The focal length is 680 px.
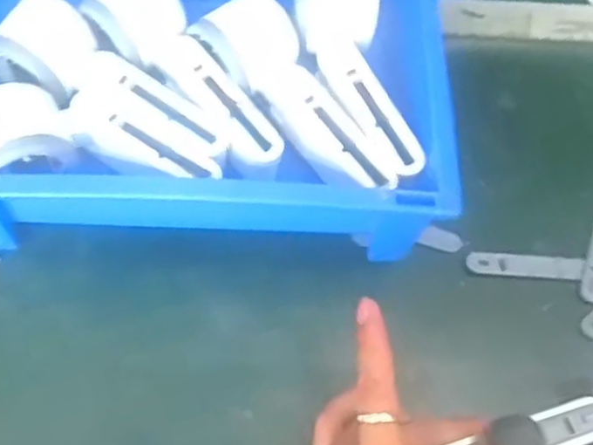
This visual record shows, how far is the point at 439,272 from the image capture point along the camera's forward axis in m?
0.46

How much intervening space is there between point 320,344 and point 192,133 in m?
0.15

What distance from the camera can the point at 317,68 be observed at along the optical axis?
0.44m

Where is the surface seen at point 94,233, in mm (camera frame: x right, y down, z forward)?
(-133, 7, 437)

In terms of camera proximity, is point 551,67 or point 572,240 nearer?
point 572,240

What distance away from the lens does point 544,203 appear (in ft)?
1.63

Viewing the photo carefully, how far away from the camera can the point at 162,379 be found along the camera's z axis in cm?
40.7

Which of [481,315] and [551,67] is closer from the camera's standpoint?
[481,315]

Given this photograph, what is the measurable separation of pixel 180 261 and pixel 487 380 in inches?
8.31

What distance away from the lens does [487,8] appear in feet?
1.88

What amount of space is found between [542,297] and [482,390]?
77 mm

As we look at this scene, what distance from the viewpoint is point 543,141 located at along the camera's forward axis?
52.4cm

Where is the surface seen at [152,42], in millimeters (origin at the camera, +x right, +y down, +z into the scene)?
(-95, -118, 445)

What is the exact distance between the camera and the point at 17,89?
40.8 cm

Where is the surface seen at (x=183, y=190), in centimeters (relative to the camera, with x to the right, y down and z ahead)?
(-6.7, -1.8, 39.5)

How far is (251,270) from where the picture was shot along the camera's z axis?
45.3cm

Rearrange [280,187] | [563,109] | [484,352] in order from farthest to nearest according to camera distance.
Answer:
[563,109]
[484,352]
[280,187]

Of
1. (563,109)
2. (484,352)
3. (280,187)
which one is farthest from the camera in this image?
(563,109)

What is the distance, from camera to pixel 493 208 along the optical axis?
0.48 meters

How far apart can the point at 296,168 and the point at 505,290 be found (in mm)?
159

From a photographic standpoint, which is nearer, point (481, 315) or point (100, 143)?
point (100, 143)

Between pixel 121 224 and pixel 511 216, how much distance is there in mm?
267

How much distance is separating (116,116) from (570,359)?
32.0 centimetres
